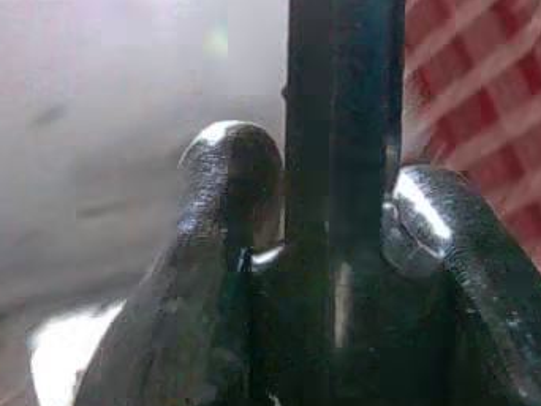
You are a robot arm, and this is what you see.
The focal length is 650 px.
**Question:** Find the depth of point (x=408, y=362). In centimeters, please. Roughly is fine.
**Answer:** Somewhere near 7 cm.

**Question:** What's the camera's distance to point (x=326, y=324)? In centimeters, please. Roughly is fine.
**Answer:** The depth is 7 cm.

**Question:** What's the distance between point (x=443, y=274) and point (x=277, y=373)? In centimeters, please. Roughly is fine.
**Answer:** I'd say 2 cm.

